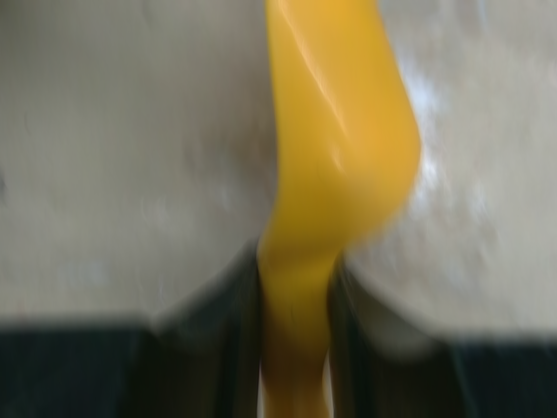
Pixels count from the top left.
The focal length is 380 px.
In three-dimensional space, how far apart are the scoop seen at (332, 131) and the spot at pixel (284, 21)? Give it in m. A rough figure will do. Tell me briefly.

About 0.03 m.

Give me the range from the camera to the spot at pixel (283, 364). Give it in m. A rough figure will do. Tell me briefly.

The spot at pixel (283, 364) sits about 0.11 m away.

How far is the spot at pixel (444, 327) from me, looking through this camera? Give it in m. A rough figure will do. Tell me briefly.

I'd say 0.15 m.

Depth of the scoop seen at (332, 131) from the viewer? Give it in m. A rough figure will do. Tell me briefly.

Its depth is about 0.09 m.

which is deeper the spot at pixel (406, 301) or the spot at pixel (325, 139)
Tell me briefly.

The spot at pixel (406, 301), by depth.

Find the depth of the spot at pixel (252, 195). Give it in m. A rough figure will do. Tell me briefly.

Estimated at 0.15 m.

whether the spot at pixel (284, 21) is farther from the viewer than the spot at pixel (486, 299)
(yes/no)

no

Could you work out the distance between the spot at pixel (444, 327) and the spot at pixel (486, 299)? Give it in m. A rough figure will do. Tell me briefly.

I'd say 0.02 m.

